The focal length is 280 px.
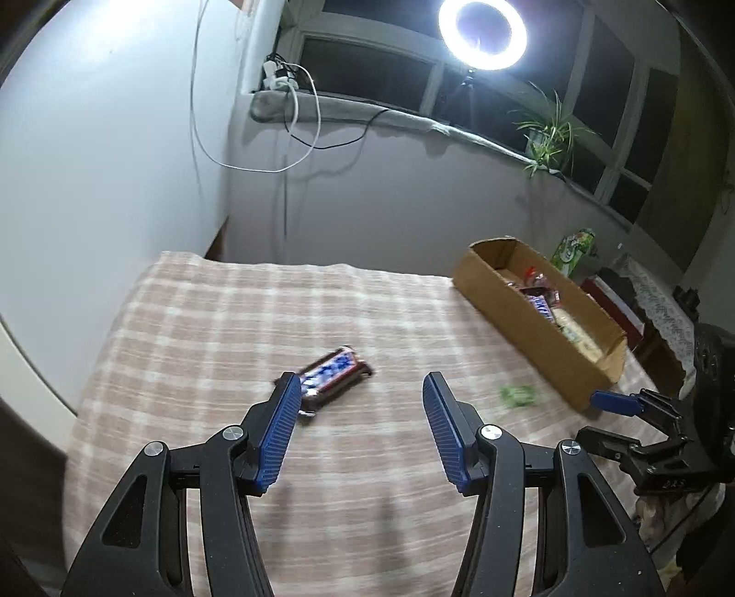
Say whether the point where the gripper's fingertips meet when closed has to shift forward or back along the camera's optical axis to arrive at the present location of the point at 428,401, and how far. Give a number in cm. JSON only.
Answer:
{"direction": "back", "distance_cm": 2.8}

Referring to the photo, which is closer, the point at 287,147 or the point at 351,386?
the point at 351,386

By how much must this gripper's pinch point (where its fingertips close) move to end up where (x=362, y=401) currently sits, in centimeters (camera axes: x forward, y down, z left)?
(8.9, 4.2, 0.0)

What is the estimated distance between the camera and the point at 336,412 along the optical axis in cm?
20.7

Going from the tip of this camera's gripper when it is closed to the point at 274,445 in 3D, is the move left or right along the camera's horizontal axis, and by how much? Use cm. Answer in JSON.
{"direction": "left", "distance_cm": 2.7}

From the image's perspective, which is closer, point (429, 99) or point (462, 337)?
point (462, 337)

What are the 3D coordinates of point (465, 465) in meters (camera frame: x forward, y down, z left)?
(0.064, 0.043, -0.028)

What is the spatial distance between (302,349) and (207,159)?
42.9cm

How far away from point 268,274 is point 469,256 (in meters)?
0.243

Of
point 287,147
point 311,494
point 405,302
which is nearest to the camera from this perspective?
point 311,494

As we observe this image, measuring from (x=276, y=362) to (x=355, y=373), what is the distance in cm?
6.8

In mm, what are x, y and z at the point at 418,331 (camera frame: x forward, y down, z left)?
(295, 27, -59)

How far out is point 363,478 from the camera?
170mm

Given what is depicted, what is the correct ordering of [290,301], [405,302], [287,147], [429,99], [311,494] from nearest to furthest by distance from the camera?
1. [311,494]
2. [290,301]
3. [405,302]
4. [287,147]
5. [429,99]

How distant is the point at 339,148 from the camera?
590 mm

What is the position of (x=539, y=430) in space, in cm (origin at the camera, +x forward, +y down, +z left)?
(22.3, 12.6, -17.8)

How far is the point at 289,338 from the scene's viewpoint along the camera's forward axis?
250mm

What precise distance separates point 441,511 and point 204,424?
182 millimetres

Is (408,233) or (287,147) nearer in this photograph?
(287,147)

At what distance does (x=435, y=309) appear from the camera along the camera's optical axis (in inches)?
12.98

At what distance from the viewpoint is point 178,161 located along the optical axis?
30.2 cm

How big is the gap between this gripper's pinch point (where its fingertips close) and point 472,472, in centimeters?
7.6

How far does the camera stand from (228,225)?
2.209ft

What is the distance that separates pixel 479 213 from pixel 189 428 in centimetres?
83.2

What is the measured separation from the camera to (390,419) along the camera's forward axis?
21.3 centimetres

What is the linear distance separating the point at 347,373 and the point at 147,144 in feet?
1.084

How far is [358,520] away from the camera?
0.145 metres
